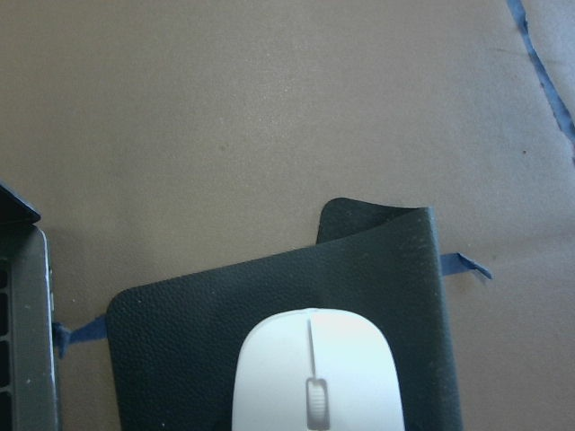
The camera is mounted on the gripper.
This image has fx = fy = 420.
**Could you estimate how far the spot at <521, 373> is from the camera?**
Around 18.9 centimeters.

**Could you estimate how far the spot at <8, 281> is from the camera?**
Around 16.5 centimeters.

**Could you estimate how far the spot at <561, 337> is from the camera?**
Around 19.7 centimeters.

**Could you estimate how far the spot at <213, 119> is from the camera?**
Around 21.1 centimeters.

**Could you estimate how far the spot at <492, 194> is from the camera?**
Around 21.7 centimeters.

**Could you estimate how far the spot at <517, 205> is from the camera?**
Around 21.7 centimeters.

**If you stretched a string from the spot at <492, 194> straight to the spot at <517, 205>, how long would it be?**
Around 1.4 centimeters.

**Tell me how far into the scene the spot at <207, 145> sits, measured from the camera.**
Around 20.6 centimeters.

